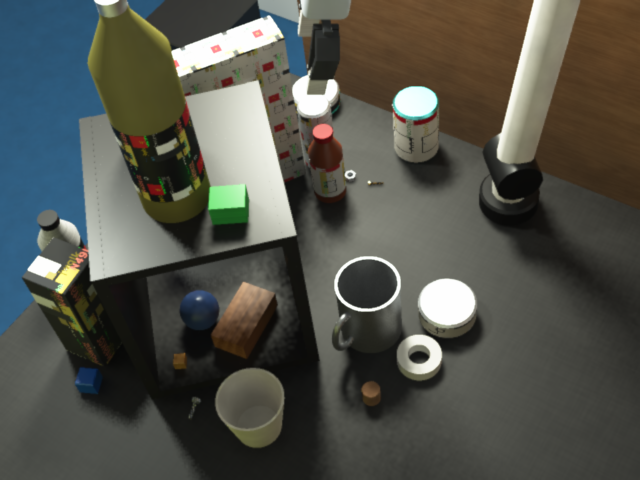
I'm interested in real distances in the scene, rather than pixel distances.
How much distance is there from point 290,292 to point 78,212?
1573mm

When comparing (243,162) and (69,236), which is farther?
(69,236)

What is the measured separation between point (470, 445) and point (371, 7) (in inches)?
32.88

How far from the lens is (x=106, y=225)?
114.8 cm

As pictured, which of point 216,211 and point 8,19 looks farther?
point 8,19

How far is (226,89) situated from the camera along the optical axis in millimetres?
1271

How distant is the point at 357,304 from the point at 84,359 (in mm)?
415

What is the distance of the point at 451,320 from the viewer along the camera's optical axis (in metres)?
1.332

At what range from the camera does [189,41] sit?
2774mm

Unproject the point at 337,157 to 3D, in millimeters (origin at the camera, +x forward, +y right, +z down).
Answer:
(1451, 27, -128)

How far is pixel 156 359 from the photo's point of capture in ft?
4.465

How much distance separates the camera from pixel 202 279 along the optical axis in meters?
1.439

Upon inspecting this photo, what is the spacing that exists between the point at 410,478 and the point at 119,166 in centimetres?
55.8

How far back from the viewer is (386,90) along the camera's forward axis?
1848mm

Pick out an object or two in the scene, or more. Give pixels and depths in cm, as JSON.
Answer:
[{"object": "bottle", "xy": [148, 113], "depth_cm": 99.2}, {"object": "cup", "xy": [252, 406], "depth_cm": 131.4}]

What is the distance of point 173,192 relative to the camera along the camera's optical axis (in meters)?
1.096

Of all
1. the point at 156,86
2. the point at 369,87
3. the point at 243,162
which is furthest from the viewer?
the point at 369,87

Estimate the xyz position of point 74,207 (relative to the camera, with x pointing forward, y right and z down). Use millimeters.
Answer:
(2830, -743, -98)
